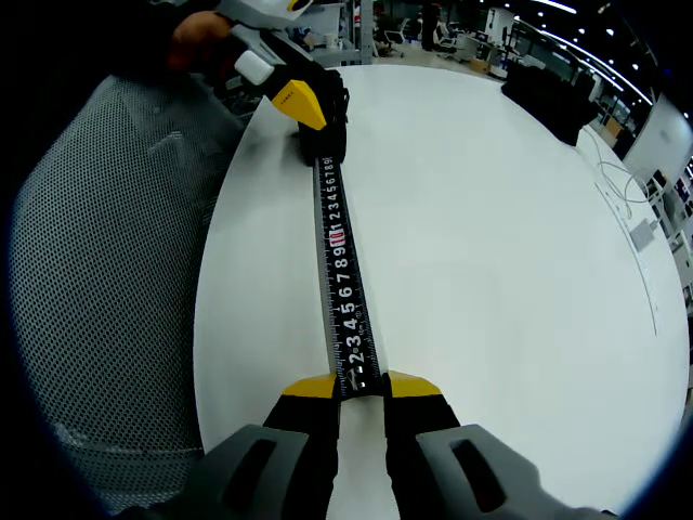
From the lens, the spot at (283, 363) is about 13.1 cm away.
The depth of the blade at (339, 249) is 15.3 cm.
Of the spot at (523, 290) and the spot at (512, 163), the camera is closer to the spot at (523, 290).
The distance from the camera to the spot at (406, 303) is 14.8 cm.
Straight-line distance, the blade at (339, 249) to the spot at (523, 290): 14.8 cm.
